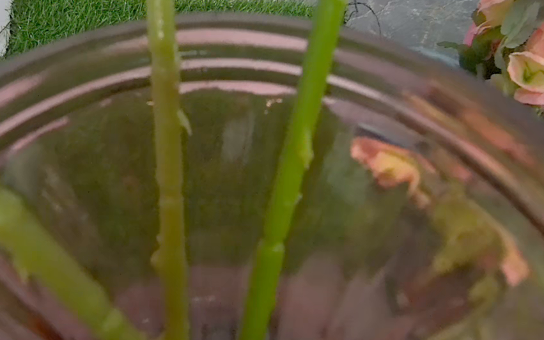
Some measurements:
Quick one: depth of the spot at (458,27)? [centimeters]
49.6 cm

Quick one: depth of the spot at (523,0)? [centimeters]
30.6 cm

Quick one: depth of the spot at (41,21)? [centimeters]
37.1 cm

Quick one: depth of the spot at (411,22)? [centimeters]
49.6 cm

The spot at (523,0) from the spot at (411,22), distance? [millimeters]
197 mm

